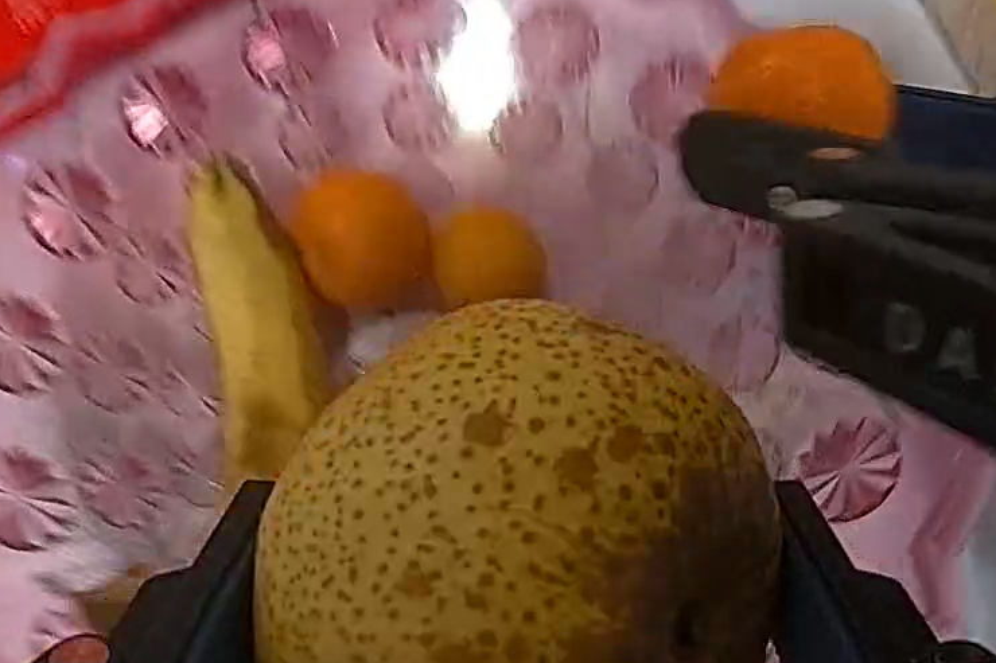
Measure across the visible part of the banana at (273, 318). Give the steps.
True size ≈ 3.1 cm
Edges: (208, 329), (325, 311)
Size in pixels = √((325 - 208)² + (329 - 311)²) = 118 px
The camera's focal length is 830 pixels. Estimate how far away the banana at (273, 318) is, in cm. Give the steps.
Distance = focal length · true size / size in pixels = 830 · 3.1 / 118 = 21.8 cm
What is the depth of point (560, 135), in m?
0.26
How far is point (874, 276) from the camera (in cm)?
8.0
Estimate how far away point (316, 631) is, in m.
0.08
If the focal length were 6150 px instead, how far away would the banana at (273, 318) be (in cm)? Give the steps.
Distance = focal length · true size / size in pixels = 6150 · 3.1 / 118 = 161.6 cm
